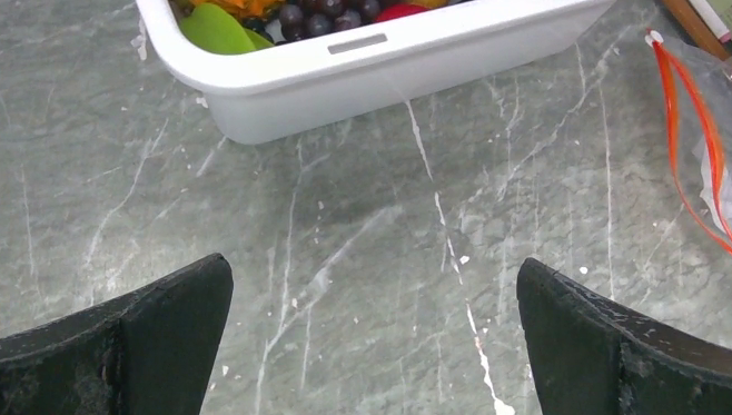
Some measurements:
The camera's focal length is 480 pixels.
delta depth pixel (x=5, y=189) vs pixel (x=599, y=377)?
0.282 meters
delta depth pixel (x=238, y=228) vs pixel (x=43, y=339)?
0.300 meters
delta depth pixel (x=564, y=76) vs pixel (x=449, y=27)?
0.192 meters
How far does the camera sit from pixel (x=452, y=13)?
0.304 meters
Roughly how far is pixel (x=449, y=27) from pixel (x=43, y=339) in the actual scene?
0.278 meters
